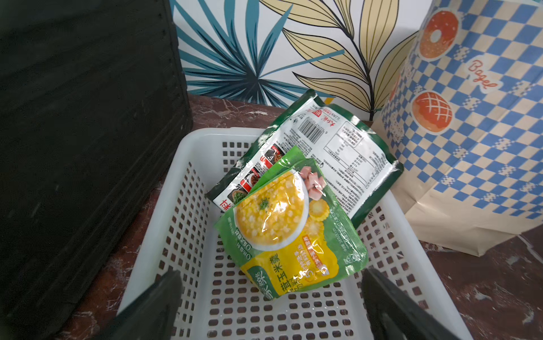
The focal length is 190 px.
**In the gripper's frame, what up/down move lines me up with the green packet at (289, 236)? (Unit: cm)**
down: 7.5

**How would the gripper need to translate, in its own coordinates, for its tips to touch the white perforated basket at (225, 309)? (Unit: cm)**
left: 5.4; down: 15.3; forward: 6.8

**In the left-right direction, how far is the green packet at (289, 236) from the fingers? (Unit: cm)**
right: 2.1

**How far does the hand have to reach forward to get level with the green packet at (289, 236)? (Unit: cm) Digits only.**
9.9

